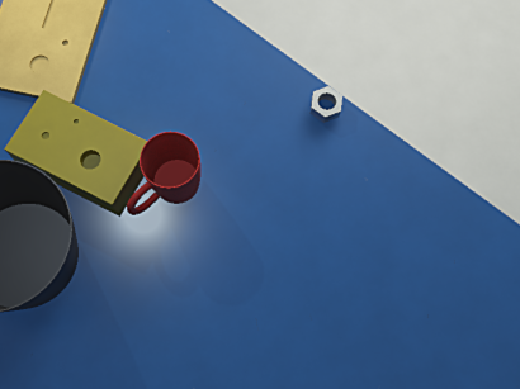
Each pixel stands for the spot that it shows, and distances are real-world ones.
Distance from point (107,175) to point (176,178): 0.093 m
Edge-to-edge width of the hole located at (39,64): 0.027 m
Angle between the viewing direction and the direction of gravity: 18 degrees
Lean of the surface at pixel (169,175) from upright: 90 degrees
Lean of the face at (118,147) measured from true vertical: 90 degrees
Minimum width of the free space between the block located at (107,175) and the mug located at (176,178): 0.007 m
